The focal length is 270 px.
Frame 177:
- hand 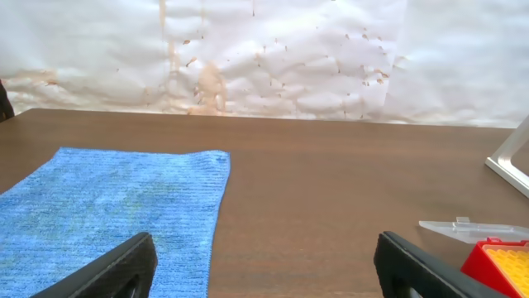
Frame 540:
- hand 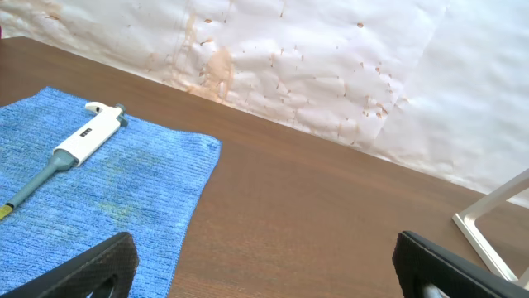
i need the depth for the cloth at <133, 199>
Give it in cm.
30.6 centimetres
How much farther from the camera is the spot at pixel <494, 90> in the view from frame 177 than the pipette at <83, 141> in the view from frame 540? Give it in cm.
25.1 centimetres
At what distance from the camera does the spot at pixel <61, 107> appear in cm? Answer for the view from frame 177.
63.6 centimetres
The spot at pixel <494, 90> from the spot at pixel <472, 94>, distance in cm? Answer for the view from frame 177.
4.3 centimetres
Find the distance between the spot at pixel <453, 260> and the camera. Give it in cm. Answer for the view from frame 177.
29.7 centimetres
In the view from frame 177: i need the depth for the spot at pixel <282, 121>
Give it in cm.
60.9 centimetres
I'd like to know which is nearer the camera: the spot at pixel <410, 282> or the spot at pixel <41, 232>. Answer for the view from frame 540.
the spot at pixel <410, 282>
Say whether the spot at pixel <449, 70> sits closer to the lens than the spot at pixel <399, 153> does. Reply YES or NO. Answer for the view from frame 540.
YES
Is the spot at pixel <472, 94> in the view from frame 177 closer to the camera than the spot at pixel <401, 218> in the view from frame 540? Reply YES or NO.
NO
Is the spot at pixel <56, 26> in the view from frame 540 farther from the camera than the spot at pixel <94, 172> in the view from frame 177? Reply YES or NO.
YES
